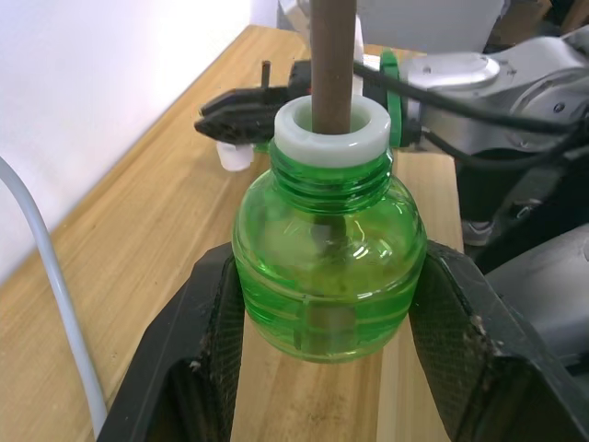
Measure the width of the capless green bottle from the image. [inches] Tell me briefly.
Answer: 1.6 inches or so.
How much length does the capless green bottle have, in inches? Tell me briefly.
Answer: I'd put the capless green bottle at 2.3 inches.
what is distance of the capless green bottle to the camera
[inches] Tell me briefly.
Answer: Approximately 2.8 inches.
